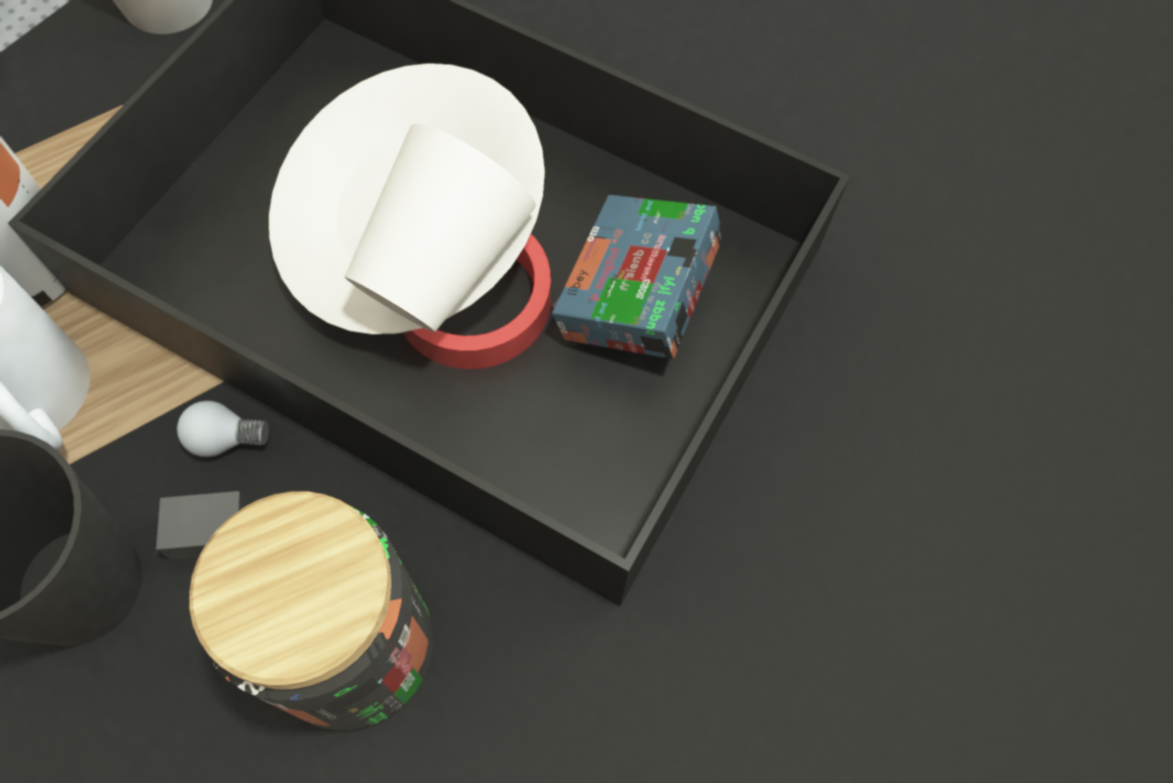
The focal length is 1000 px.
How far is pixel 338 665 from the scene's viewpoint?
388 millimetres

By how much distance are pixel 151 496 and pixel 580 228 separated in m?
0.296

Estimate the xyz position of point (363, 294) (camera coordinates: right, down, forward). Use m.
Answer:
(-0.127, -0.055, 0.571)

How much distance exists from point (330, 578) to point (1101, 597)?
0.408 m

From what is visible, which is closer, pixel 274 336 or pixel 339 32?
pixel 274 336

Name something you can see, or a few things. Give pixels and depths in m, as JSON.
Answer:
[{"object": "jar", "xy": [312, 611], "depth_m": 0.394}, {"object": "cup", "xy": [436, 226], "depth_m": 0.494}]

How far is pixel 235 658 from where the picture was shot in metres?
0.386

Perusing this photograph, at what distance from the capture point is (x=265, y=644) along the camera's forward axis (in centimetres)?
38.9

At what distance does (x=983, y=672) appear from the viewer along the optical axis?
0.523 m

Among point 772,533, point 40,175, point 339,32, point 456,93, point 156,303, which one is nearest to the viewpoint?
point 156,303

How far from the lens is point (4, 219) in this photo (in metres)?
0.534

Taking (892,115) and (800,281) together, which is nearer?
(800,281)

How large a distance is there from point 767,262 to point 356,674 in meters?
0.356

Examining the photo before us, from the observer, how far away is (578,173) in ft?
2.120

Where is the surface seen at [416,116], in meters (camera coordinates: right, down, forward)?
(-0.102, -0.165, 0.600)

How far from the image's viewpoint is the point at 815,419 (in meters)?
0.581

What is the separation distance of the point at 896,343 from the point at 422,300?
289 mm

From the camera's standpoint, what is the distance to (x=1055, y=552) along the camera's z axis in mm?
551
